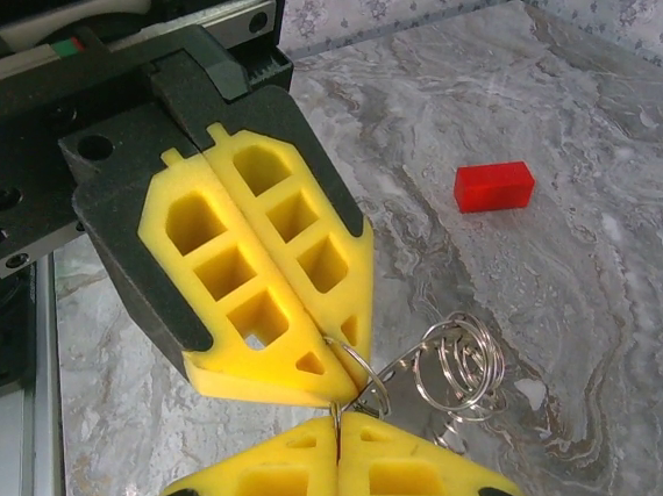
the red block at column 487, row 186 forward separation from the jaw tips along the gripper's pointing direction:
12.0 inches
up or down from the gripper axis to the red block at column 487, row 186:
down
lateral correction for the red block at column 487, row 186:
right
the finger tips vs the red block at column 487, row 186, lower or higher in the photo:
lower
